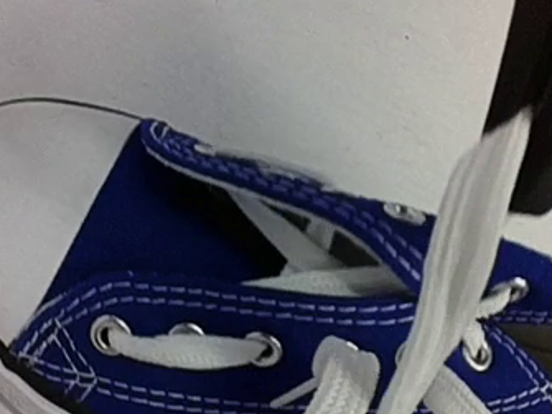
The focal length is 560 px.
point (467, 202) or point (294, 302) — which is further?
point (294, 302)

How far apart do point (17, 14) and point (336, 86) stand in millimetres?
134

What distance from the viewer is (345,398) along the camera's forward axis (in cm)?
10.2

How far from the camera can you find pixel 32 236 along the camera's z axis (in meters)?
0.12

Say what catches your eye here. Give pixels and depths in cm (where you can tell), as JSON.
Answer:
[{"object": "white lace", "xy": [450, 248]}, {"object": "shoe", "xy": [121, 266], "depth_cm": 12.5}]

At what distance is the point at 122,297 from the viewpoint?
0.12 metres

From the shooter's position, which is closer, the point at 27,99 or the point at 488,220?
the point at 488,220

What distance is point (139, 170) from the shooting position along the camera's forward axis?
0.14 meters

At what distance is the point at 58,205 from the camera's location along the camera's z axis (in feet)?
0.42

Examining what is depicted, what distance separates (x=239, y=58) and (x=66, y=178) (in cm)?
10.3

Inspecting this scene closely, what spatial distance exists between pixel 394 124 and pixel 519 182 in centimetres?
13.4

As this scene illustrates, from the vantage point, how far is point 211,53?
211mm

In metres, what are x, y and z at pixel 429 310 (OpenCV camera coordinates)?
(0.024, 0.017, 0.087)

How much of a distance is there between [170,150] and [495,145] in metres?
0.08

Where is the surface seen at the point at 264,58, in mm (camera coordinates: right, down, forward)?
(-5, -58, 215)

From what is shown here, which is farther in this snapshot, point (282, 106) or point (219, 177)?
point (282, 106)

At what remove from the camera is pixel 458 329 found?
0.09 m

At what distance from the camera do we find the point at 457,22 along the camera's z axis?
251 mm
